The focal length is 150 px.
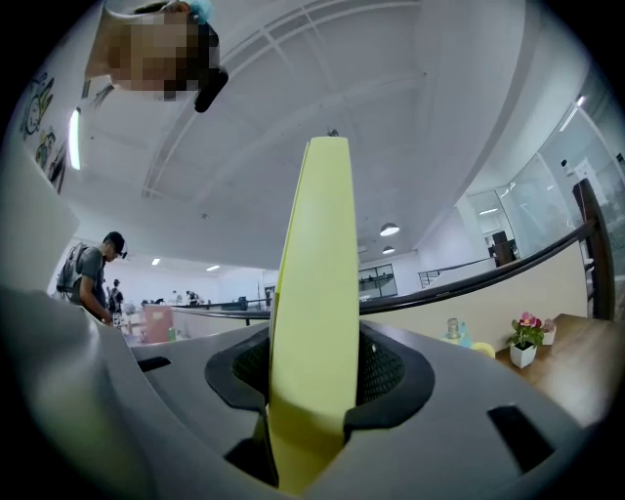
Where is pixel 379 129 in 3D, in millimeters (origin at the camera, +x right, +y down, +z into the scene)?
(1081, -2165, 2132)

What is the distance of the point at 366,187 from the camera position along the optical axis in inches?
137.40

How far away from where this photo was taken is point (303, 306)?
78 mm

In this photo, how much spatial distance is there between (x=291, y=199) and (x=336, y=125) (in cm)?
204.2

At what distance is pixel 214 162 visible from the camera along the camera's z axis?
2153 millimetres

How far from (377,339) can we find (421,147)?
3.824 m

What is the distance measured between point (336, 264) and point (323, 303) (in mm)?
24

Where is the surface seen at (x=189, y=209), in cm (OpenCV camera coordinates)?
(-317.5, -95.3, 284.4)

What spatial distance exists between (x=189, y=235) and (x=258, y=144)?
3.259 metres

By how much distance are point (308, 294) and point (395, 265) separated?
648.6 centimetres

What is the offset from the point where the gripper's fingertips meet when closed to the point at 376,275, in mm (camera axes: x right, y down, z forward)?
(2415, 1118, 5868)

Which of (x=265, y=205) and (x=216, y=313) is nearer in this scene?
(x=216, y=313)

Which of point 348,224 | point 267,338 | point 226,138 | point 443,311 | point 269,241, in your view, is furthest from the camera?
point 269,241

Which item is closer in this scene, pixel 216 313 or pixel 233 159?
pixel 216 313

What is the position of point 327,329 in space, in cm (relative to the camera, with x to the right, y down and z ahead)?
(0.4, 4.5, 7.5)

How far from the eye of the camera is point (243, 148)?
83.40 inches

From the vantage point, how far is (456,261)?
281.3 cm

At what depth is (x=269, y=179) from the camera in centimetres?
288.9

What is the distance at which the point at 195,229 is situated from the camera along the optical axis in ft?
11.063

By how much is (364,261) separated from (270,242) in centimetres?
398.5

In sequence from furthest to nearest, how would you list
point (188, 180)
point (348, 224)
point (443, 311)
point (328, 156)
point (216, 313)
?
point (188, 180), point (216, 313), point (443, 311), point (328, 156), point (348, 224)

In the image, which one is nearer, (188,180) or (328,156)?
(328,156)

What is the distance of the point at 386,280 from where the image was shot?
5745 mm

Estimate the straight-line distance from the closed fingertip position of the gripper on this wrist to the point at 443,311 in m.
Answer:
0.525

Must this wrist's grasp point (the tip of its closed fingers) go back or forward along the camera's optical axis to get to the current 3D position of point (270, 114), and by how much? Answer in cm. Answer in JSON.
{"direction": "forward", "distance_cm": 159.1}

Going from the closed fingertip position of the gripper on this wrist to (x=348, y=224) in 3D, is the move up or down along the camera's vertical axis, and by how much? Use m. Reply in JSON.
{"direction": "up", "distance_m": 0.069}

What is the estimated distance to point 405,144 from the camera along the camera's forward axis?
2.405 m
